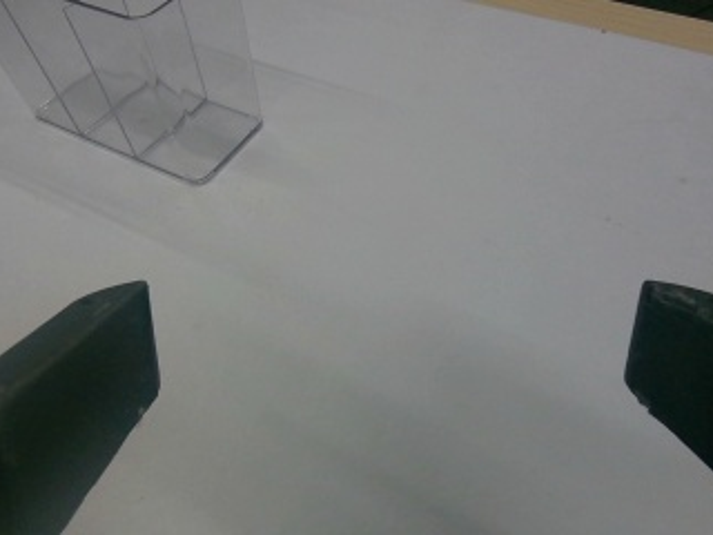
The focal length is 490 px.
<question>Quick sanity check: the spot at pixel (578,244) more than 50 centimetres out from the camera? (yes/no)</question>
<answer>no</answer>
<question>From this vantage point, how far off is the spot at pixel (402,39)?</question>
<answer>approx. 32.2 centimetres</answer>
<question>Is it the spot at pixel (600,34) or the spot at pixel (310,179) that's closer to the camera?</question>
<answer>the spot at pixel (310,179)</answer>
